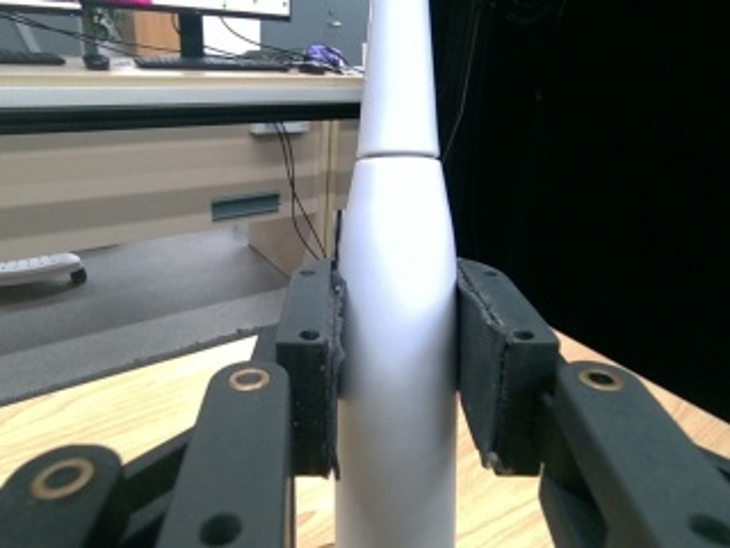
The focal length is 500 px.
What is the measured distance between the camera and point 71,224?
114.2 centimetres

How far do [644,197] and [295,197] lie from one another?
0.886 m

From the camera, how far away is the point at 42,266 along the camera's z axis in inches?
58.11

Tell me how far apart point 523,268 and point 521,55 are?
0.544 metres

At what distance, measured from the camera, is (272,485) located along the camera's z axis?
0.052 metres

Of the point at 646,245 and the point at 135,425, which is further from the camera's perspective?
the point at 646,245

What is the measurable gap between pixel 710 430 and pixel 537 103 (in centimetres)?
103.2

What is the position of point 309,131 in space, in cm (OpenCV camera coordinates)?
(-15.9, -40.1, 138.9)

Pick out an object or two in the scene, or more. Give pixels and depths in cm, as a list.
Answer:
- toothbrush [395,343]: 9.5 cm

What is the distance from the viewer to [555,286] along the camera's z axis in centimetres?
128.4

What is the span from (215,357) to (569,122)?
3.493 ft

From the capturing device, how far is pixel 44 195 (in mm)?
1080

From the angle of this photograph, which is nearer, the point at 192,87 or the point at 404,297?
the point at 404,297

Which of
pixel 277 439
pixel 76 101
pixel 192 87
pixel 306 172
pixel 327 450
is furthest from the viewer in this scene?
pixel 306 172

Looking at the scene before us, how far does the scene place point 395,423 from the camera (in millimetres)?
95

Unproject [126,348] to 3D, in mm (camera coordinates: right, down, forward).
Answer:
(-649, 202, 1316)

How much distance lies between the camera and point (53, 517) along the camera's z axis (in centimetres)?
4.9

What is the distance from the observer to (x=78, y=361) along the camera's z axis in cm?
124.6
